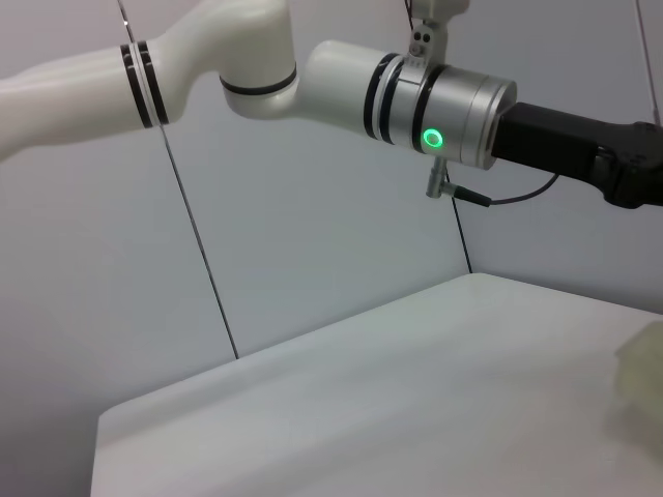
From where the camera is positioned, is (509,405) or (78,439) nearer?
(509,405)

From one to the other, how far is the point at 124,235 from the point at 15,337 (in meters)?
0.189

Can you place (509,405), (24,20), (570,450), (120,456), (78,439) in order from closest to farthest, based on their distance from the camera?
1. (570,450)
2. (509,405)
3. (120,456)
4. (24,20)
5. (78,439)

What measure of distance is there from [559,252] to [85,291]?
631 millimetres

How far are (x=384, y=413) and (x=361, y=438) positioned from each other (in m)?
0.046

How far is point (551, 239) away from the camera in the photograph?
83.1 cm

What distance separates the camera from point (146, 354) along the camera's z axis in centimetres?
88.1

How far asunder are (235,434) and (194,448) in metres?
0.044

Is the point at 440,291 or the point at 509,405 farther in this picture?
the point at 440,291

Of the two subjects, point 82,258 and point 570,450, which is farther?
point 82,258

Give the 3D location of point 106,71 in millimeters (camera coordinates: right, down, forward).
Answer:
(-154, -118, 420)

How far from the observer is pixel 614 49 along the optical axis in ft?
2.098

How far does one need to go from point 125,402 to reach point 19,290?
0.204m

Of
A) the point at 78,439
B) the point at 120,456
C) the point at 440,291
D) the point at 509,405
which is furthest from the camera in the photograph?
the point at 440,291

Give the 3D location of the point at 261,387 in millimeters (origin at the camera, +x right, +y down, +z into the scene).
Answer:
(-94, 170, 772)

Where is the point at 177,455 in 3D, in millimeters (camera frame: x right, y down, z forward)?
(-166, 213, 655)

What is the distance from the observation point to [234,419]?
70.2 centimetres

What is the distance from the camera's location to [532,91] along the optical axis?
77.0 cm

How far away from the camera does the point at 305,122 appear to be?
0.918 m

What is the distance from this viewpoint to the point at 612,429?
0.486 m

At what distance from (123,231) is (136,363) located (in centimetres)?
18.6

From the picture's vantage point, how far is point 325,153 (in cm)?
93.3

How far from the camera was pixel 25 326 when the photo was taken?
2.714ft
